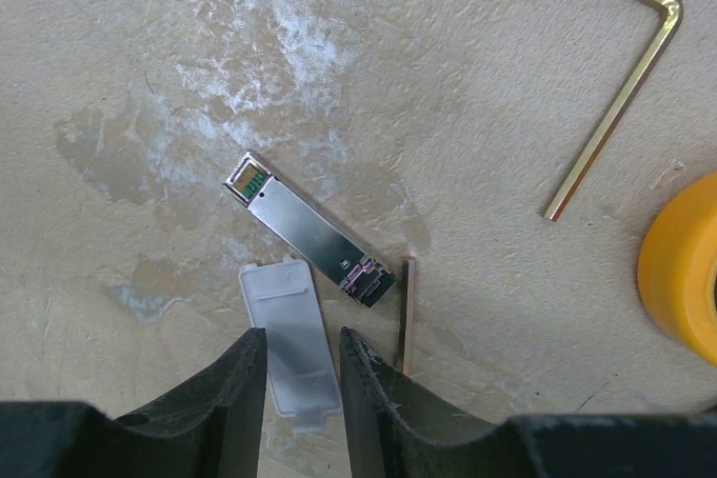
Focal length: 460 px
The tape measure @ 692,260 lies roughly 4.2 in from the fingertips.
